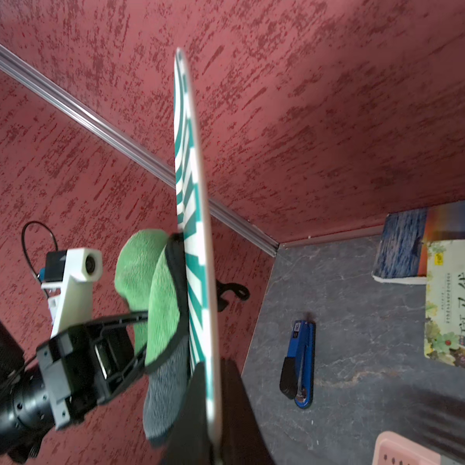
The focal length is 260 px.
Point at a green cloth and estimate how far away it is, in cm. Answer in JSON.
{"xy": [143, 281], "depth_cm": 24.0}
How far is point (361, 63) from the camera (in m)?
0.334
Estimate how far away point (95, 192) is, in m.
0.656
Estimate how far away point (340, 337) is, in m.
0.520
